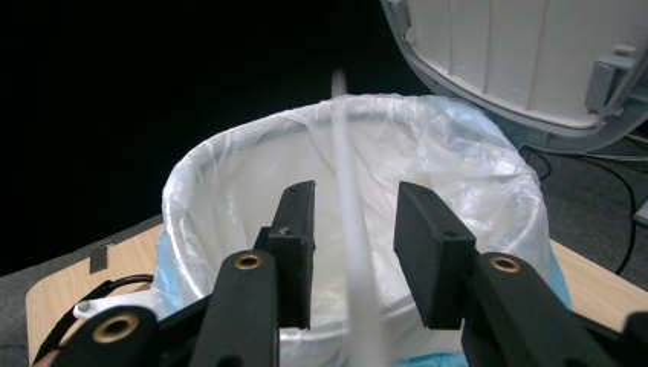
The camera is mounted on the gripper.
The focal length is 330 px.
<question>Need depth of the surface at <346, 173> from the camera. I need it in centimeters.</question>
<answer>29.8</answer>
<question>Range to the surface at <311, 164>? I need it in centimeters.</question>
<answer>29.3</answer>
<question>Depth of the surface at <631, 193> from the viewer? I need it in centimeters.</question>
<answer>149.0</answer>
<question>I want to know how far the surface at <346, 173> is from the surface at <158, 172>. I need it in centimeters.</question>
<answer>94.3</answer>
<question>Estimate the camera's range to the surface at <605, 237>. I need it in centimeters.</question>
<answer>130.7</answer>
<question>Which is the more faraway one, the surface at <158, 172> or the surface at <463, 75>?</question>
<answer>surface at <158, 172></answer>
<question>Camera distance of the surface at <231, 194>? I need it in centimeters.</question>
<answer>26.3</answer>
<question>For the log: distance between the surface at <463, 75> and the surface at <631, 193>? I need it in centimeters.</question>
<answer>180.8</answer>
